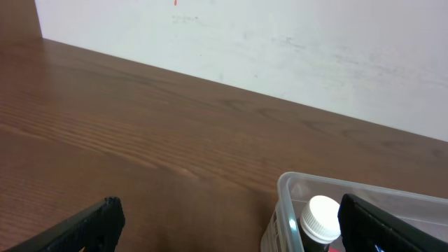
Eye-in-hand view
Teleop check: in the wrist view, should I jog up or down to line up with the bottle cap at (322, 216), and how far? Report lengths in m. In the wrist view, the vertical jog that puts the tool tip in line with the bottle cap at (322, 216) is 0.058 m down.
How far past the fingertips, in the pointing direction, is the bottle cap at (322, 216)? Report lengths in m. The remaining forward travel before the fingers are even with the bottle cap at (322, 216) is 0.047 m.
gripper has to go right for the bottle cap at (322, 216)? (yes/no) yes
